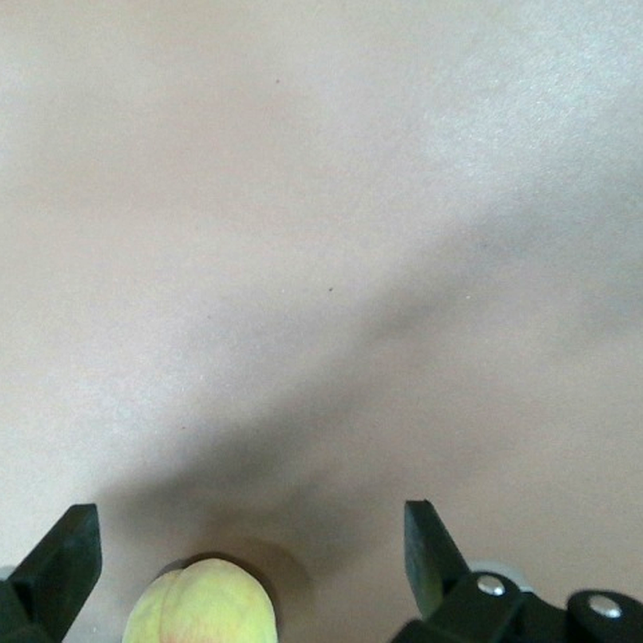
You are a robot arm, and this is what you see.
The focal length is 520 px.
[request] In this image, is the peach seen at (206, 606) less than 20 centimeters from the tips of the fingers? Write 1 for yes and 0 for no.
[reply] 1
